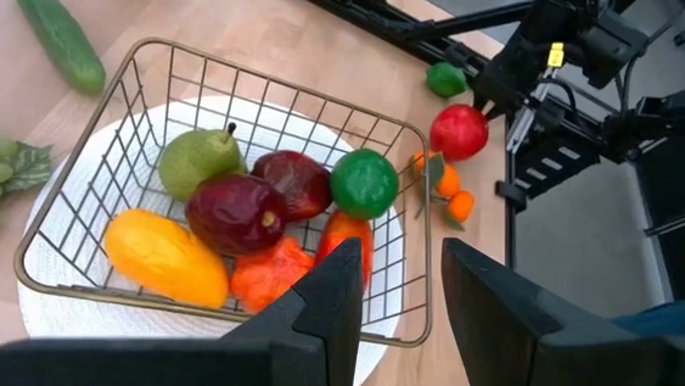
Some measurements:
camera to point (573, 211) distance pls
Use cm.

It's about 200 centimeters away.

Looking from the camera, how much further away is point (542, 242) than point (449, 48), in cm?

About 113 centimeters further away.

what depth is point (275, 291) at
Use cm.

Approximately 34 centimeters.

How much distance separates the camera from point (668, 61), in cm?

Around 325 centimeters.

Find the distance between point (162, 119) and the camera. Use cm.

Close to 44 centimeters.

